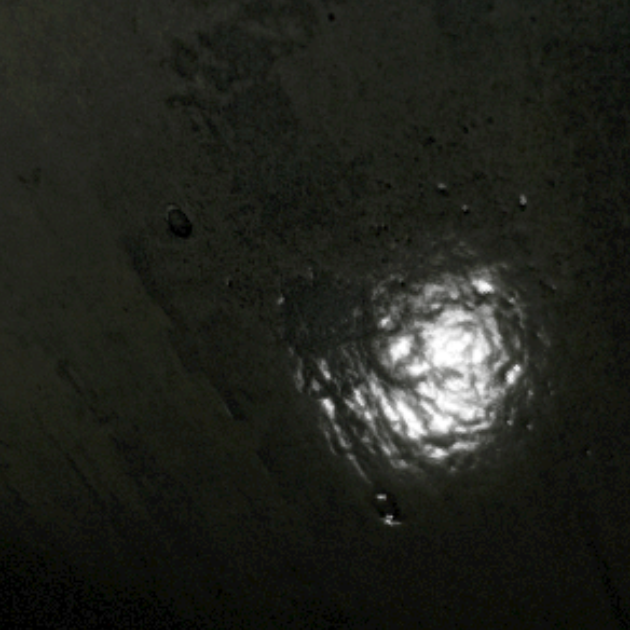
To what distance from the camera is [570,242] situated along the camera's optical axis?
28.5 inches

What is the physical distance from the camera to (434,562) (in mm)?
1026

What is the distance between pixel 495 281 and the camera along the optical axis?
79 centimetres

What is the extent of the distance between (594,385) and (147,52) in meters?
0.65

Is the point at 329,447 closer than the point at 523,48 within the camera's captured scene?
No

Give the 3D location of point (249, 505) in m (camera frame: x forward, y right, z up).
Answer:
(1.21, -0.11, -0.34)

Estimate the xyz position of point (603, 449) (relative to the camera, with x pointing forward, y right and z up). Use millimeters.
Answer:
(791, 353, -163)

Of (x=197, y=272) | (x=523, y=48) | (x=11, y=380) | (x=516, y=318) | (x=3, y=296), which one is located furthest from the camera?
(x=11, y=380)

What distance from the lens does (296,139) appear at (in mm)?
866

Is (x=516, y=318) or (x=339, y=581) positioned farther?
(x=339, y=581)

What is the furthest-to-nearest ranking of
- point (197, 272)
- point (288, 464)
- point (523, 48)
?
point (288, 464), point (197, 272), point (523, 48)

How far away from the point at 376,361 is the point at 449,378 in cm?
11

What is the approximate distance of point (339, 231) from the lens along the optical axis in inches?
34.7

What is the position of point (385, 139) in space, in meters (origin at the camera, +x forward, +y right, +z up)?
(0.80, 0.08, 0.18)

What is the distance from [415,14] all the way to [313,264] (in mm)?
311

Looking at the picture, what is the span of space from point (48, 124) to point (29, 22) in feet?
0.38

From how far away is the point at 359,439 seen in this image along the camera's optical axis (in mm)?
1005

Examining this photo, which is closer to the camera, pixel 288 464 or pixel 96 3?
pixel 96 3

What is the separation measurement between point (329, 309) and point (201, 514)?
56 cm

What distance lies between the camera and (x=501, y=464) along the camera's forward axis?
883 millimetres

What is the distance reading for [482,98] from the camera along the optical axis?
2.38ft

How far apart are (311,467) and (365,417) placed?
16 centimetres

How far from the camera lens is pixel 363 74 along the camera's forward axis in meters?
0.79
